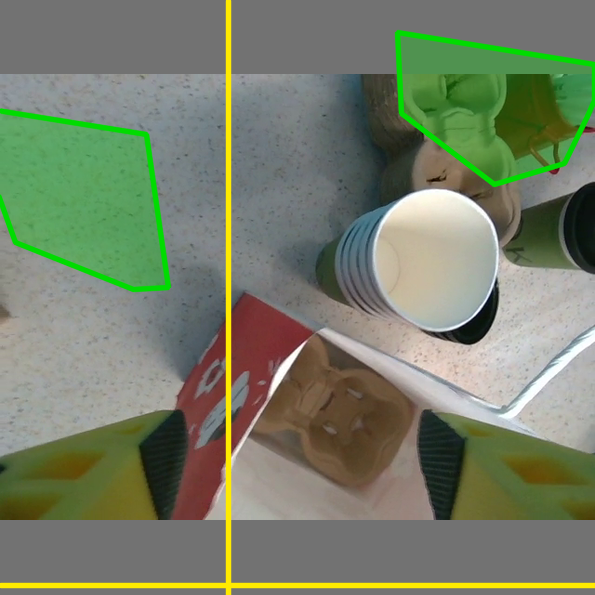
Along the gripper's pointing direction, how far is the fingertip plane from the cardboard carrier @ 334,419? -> 0.198 m
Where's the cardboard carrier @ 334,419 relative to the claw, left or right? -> Right
